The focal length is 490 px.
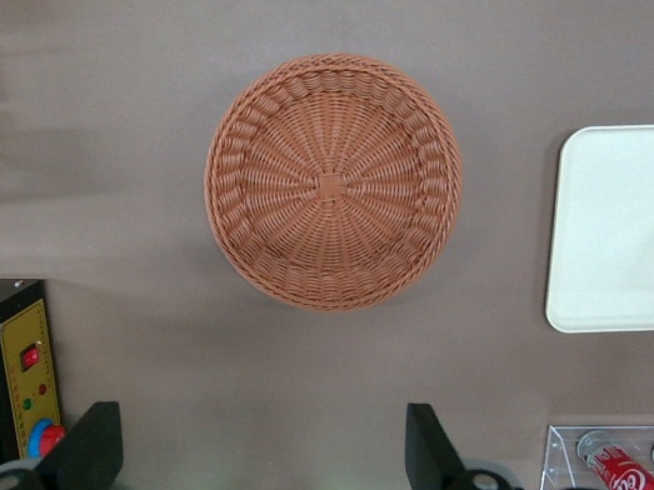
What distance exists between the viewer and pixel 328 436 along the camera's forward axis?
693mm

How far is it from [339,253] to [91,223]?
0.32 metres

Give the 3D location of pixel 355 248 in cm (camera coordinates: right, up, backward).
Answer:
(3.6, -0.4, -62.1)

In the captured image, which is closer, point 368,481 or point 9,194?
point 9,194

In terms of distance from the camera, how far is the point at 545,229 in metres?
0.63

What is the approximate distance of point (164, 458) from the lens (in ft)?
2.27

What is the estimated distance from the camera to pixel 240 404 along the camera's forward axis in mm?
678

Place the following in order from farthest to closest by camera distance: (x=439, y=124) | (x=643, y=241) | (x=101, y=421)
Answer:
(x=643, y=241) > (x=439, y=124) > (x=101, y=421)

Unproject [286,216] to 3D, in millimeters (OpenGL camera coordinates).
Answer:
(-51, 35, -610)

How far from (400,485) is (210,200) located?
501 millimetres

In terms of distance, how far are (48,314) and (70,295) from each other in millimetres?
44

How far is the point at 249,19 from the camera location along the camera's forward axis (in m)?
0.57

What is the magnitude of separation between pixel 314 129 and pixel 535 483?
1.977 feet

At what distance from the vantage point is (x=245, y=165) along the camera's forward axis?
0.59m

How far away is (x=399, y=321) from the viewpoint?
2.152 feet

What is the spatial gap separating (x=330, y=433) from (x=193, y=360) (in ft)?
0.73

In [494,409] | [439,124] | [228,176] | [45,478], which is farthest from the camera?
[494,409]

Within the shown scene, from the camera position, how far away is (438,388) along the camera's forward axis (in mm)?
680

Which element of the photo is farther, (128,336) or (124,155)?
(128,336)

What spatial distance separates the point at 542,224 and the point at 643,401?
30.5cm

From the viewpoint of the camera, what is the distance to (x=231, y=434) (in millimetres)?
688

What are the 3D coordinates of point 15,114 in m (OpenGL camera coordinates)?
(-0.384, 0.161, -0.580)

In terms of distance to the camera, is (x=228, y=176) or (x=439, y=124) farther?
(x=228, y=176)
